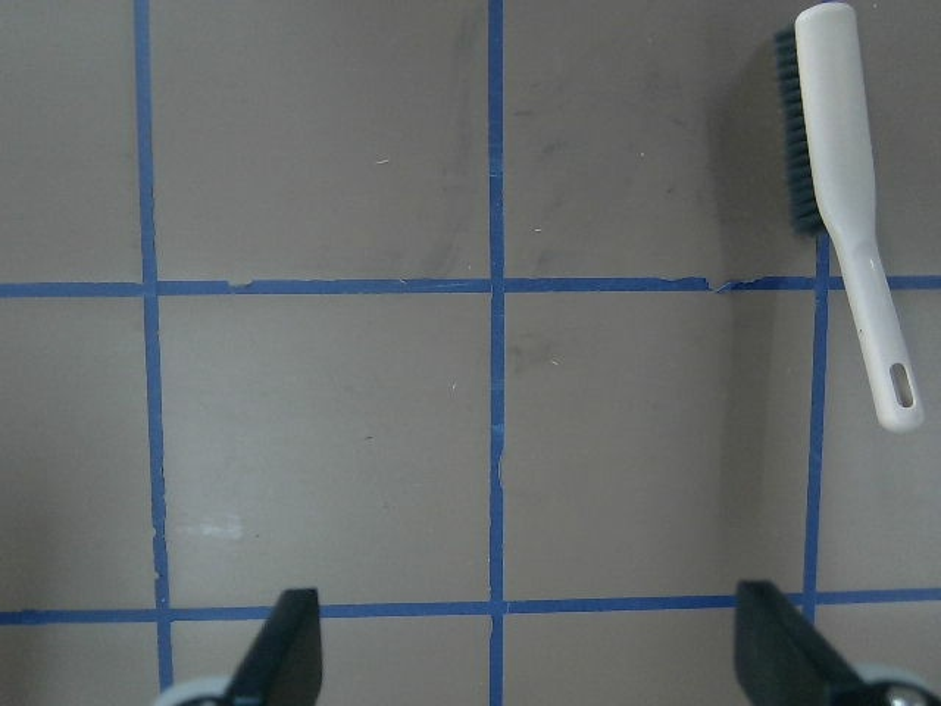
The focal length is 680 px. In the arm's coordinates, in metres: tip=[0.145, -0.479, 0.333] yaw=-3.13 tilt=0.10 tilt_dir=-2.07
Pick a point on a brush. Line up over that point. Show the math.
Brush: pixel (831, 175)
Going straight down, the gripper lands at: (472, 427)
Gap right in the image ~ 0.232 m
Gap up in the image ~ 0.163 m
Image right, in the arm's axes = (cos(yaw), sin(yaw)) = (cos(-3.13), sin(-3.13)) = (-1.000, -0.012)
Image up, in the arm's axes = (-sin(yaw), cos(yaw)) = (0.012, -1.000)
Move = gap right * image right + gap up * image up = 0.232 * (-1.000, -0.012) + 0.163 * (0.012, -1.000) = (-0.230, -0.166) m
Target = tip + move = (0.145, -0.479) + (-0.230, -0.166) = (-0.085, -0.645) m
Distance to move = sqrt((-0.230)**2 + (-0.166)**2) = 0.284 m
Lined up already (within 0.02 m)? 0.284 >= 0.02, so no
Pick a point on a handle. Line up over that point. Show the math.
Handle: pixel (897, 397)
Going straight down, the gripper lands at: (472, 427)
Gap right in the image ~ 0.260 m
Gap up in the image ~ 0.022 m
Image right, in the arm's axes = (cos(yaw), sin(yaw)) = (cos(-3.13), sin(-3.13)) = (-1.000, -0.012)
Image up, in the arm's axes = (-sin(yaw), cos(yaw)) = (0.012, -1.000)
Move = gap right * image right + gap up * image up = 0.260 * (-1.000, -0.012) + 0.022 * (0.012, -1.000) = (-0.260, -0.025) m
Target = tip + move = (0.145, -0.479) + (-0.260, -0.025) = (-0.115, -0.504) m
Distance to move = sqrt((-0.260)**2 + (-0.025)**2) = 0.261 m
Lined up already (within 0.02 m)? 0.261 >= 0.02, so no
